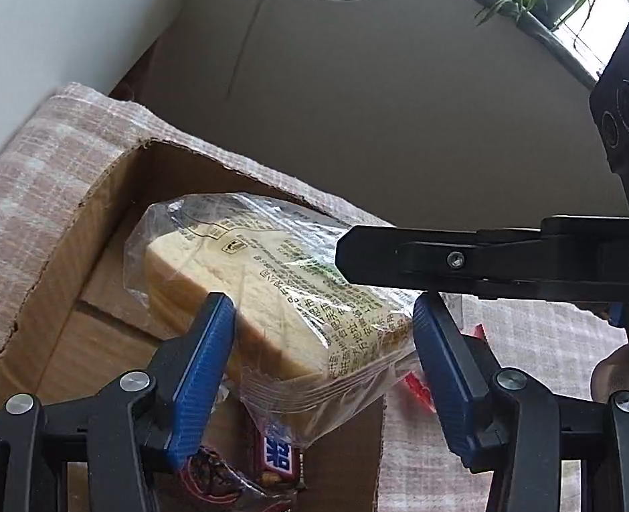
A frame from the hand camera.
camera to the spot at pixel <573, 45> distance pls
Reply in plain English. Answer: It's about 58.9 centimeters away.
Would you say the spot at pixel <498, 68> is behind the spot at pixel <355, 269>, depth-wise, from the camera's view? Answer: Yes
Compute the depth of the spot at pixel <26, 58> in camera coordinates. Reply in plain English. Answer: The depth is 20.4 centimeters.
